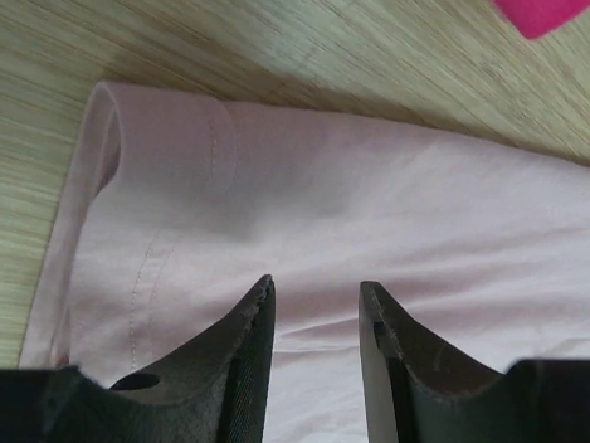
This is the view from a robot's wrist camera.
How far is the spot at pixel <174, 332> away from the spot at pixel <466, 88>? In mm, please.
128 mm
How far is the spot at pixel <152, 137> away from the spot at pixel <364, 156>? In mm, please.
59 mm
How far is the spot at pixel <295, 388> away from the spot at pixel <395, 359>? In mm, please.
184 mm
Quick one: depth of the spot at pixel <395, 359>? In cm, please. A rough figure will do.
8 cm
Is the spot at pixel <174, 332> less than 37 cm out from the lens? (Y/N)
Y
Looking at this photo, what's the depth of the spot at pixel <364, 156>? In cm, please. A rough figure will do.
14 cm
